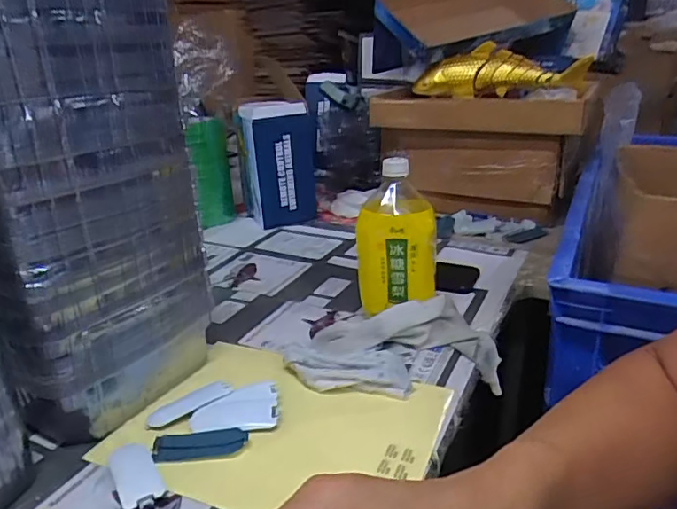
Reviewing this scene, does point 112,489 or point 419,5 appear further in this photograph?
point 419,5

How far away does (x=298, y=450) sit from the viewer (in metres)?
0.483

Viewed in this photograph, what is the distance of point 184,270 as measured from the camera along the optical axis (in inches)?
21.50

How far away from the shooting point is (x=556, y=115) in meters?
0.873

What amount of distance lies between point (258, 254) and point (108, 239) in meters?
0.457

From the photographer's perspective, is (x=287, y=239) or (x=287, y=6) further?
(x=287, y=6)

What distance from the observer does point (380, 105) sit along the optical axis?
101.2cm

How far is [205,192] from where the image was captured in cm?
102.4

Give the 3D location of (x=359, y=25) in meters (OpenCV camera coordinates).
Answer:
(0.055, -0.605, 1.412)

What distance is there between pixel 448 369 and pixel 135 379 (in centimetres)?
32.5

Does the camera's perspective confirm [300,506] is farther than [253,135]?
No

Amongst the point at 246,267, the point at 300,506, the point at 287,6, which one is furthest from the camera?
the point at 287,6

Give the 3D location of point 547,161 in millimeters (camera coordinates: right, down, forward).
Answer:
(368, -163, 944)

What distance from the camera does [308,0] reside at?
118.6 cm

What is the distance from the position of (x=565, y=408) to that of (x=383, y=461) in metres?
0.169

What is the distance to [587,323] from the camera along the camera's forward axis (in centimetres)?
56.7

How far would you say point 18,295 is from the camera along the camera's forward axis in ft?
1.362

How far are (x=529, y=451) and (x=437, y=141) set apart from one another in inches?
31.04

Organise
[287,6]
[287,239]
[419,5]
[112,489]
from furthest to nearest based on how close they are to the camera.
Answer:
1. [287,6]
2. [419,5]
3. [287,239]
4. [112,489]

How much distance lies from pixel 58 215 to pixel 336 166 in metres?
0.862

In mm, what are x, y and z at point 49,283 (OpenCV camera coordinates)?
(-230, 23, 424)

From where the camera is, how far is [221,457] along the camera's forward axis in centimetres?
47.5

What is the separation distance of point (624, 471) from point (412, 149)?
789mm
